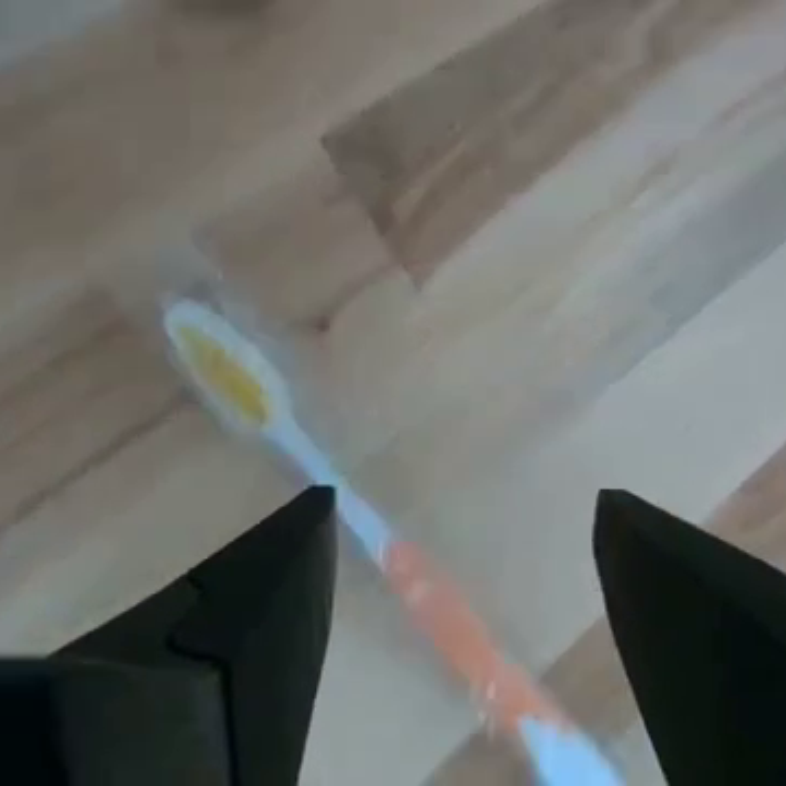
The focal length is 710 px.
### Work out how the tool tip must move in its own frame to touch the plastic-wrapped yellow-bristled toothbrush. In cm, please. A rough figure will do.
4 cm left / 0 cm up / 5 cm forward

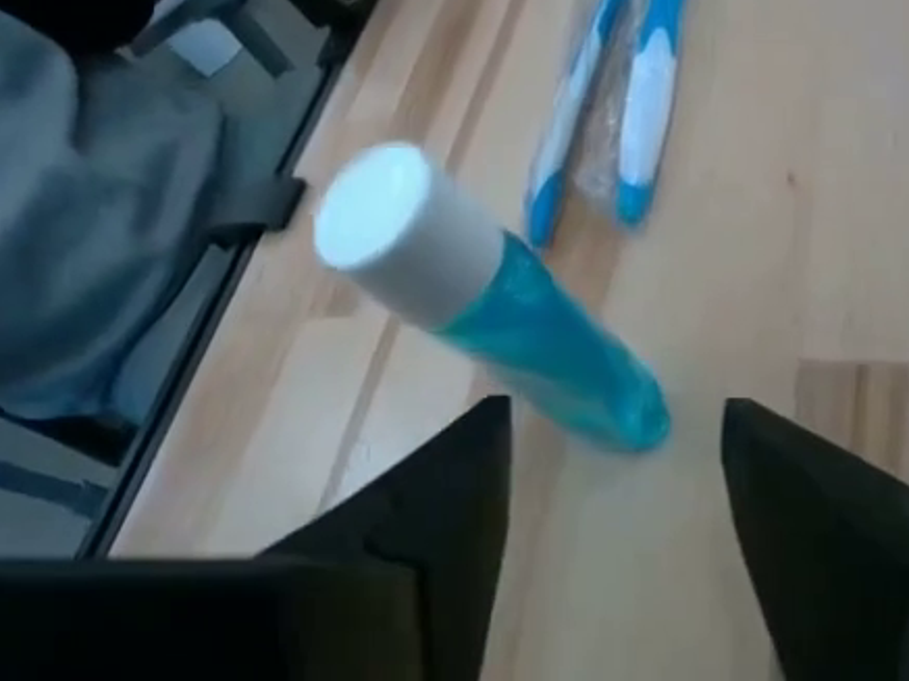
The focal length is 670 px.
### Work out how the tool tip must move in its own frame to touch the white cap. In cm, please. A rough figure will do.
3 cm left / 3 cm up / 1 cm back

